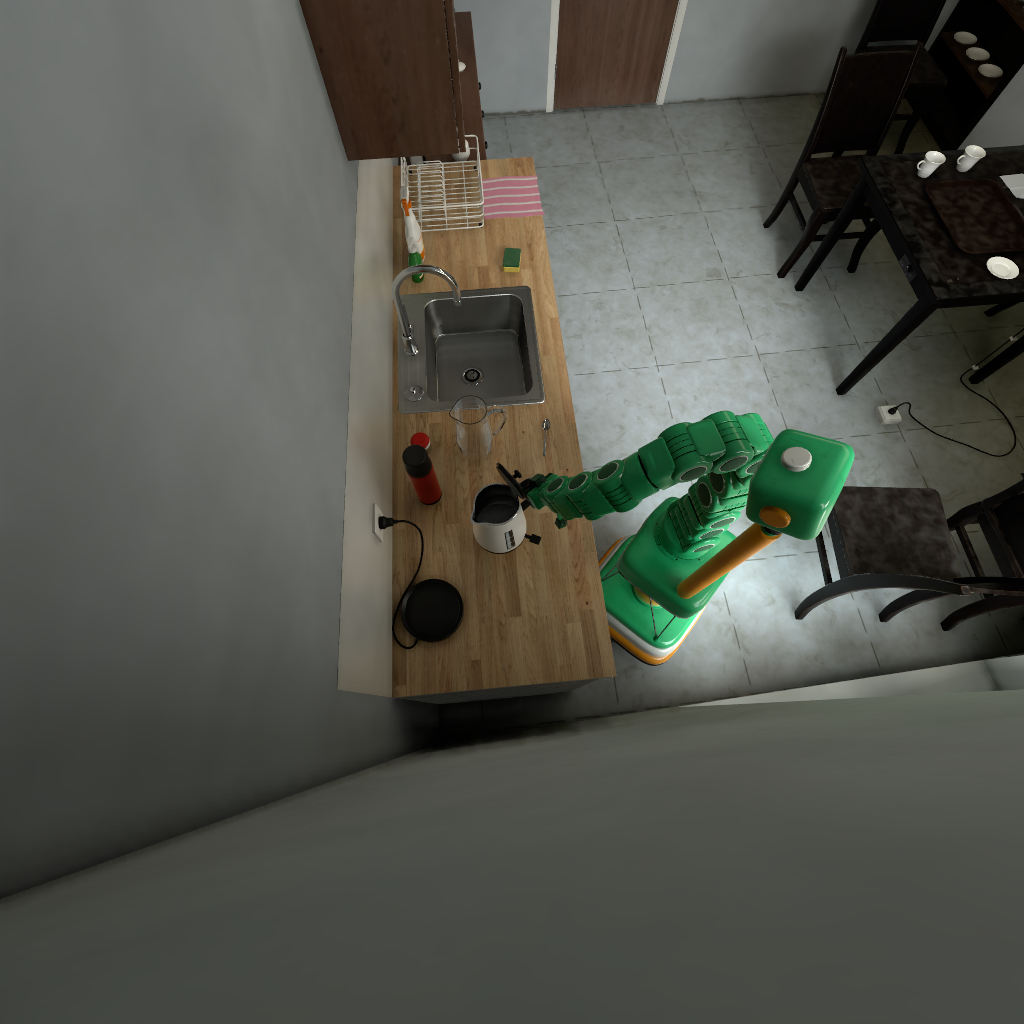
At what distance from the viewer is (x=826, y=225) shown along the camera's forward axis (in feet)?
10.847

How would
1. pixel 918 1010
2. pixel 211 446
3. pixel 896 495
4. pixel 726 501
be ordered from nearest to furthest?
1. pixel 918 1010
2. pixel 211 446
3. pixel 726 501
4. pixel 896 495

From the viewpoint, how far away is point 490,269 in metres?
1.960

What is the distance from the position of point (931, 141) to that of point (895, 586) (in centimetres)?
389.6

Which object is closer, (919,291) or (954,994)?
(954,994)

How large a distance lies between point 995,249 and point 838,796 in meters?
3.016

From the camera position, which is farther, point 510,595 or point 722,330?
point 722,330

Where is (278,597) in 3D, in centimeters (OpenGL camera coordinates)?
(-34.7, -12.7, -74.2)

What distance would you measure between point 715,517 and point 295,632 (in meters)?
1.014

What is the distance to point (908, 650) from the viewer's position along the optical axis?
2279 mm

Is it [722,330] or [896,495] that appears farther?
[722,330]

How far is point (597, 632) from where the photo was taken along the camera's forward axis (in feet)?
4.687

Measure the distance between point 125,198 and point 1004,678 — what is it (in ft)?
10.084

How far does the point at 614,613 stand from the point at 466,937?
1.980 m

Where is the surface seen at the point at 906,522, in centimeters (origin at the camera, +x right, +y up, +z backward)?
(159.9, -4.3, -202.4)

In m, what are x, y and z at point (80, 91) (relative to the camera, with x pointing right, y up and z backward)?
(-0.383, 0.373, -0.443)

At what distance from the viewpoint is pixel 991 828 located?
18.1 centimetres

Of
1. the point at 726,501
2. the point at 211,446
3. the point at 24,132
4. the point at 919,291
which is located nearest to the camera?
the point at 24,132

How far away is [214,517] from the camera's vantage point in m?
0.594

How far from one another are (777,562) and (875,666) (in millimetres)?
596

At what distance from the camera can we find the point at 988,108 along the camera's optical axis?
10.670 ft

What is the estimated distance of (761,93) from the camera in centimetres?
379.8

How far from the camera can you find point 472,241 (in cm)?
201.8
